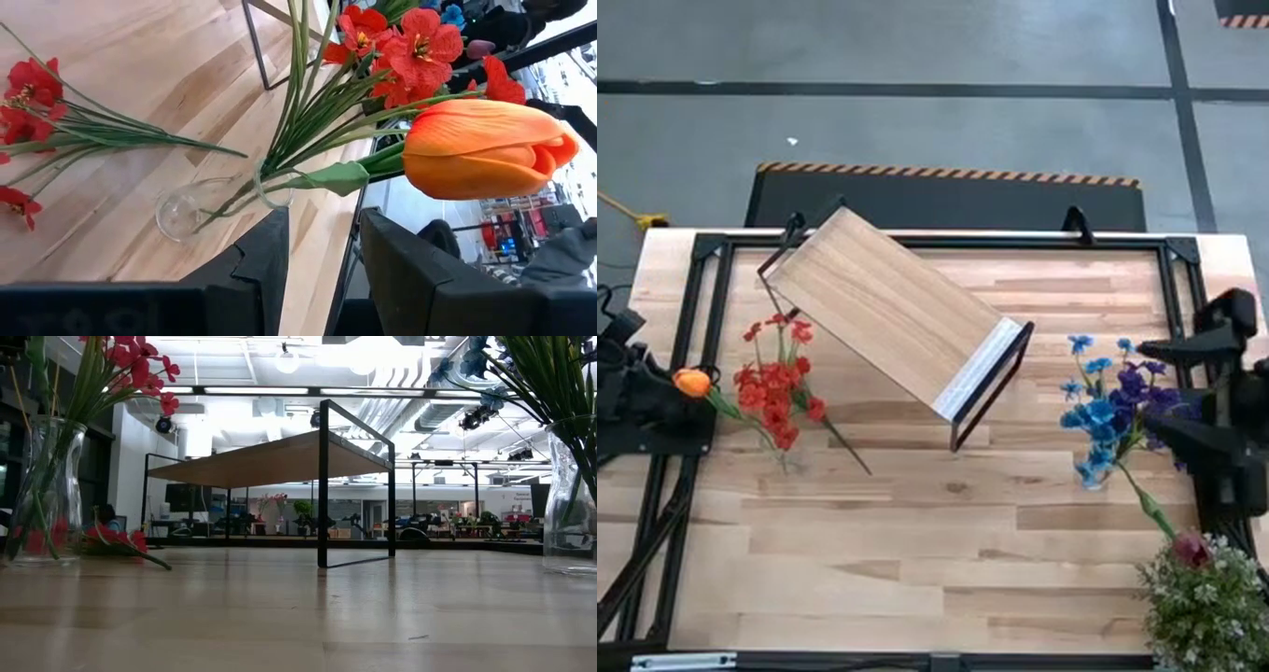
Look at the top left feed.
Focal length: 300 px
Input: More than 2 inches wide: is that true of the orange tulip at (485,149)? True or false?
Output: False.
